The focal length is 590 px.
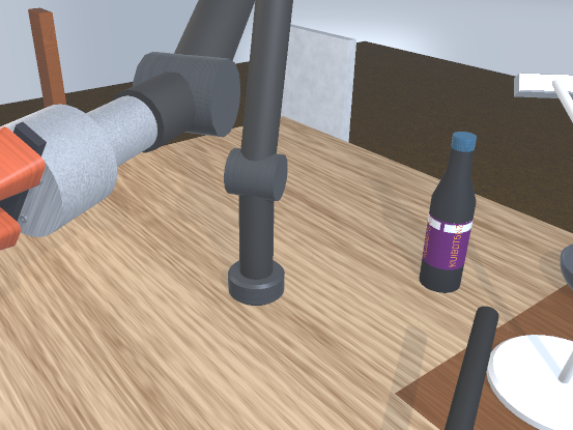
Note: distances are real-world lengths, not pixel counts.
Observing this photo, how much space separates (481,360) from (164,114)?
0.359m

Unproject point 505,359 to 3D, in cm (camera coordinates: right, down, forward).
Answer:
(26.2, 17.3, 71.7)

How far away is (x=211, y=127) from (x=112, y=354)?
1.305 ft

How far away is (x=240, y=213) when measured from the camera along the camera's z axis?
30.92 inches

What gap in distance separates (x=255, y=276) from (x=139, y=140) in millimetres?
447

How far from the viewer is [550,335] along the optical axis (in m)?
0.787

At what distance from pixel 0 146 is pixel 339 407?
0.490 metres

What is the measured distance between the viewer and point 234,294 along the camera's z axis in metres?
0.827

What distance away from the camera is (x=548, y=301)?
85.5 centimetres

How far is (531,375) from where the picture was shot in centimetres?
69.3

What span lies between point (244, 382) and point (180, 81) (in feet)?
1.284

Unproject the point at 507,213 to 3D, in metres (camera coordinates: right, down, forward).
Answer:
(0.403, -0.002, 1.091)

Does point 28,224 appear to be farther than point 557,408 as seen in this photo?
No

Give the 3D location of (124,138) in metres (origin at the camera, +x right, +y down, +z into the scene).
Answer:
(-0.105, -0.050, 0.382)

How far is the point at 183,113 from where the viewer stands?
433 mm

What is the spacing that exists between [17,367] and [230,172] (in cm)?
35.0

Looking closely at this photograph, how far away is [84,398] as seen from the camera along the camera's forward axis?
2.180ft

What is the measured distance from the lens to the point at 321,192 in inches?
45.41

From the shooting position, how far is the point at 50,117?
1.101 ft
